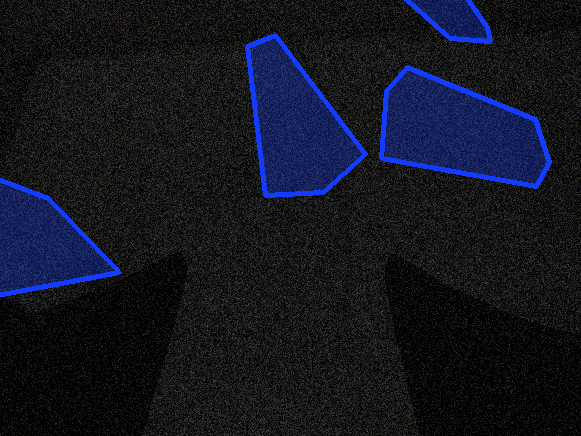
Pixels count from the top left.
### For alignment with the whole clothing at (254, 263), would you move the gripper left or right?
left

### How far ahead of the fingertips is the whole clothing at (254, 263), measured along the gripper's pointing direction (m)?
roughly 0.166m

